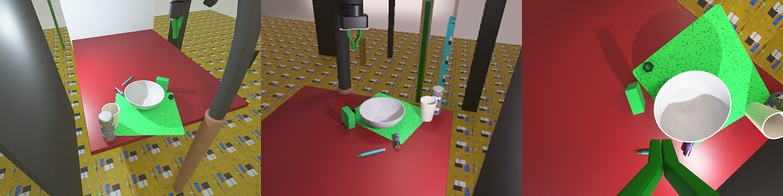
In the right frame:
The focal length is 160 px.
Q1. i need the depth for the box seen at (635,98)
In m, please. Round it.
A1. Roughly 0.39m from the viewpoint.

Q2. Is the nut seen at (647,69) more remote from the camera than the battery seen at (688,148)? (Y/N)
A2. N

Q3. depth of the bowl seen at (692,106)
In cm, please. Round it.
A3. Somewhere near 47cm.

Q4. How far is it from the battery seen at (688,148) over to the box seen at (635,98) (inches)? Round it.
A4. approx 10in

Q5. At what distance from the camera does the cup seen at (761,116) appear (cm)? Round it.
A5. Estimated at 40cm.

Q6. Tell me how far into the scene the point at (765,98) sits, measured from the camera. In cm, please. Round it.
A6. Close to 47cm.

